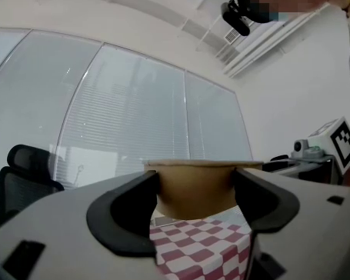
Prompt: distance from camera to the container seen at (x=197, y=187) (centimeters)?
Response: 8.4 centimeters, roughly.

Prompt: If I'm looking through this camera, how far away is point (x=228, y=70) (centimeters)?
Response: Around 181.7 centimeters.

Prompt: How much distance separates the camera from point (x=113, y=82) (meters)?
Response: Roughly 0.957 meters from the viewpoint.

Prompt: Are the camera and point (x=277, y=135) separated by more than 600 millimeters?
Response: yes

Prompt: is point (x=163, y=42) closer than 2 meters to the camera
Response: yes

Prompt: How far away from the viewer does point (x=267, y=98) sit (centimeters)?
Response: It's roughly 143.6 centimeters from the lens.

